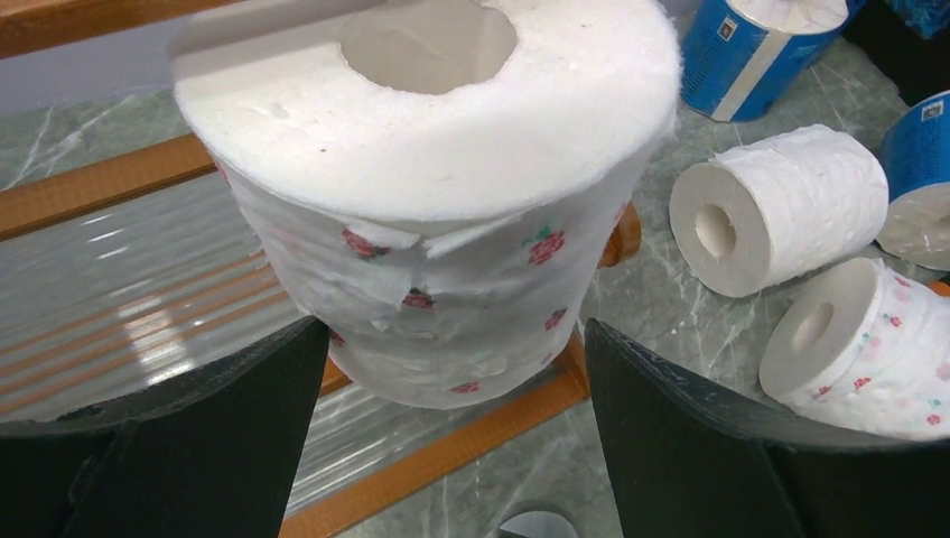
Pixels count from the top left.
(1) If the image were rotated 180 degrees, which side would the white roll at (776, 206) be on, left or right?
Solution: left
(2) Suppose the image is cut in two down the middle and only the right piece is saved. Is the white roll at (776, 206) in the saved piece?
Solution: yes
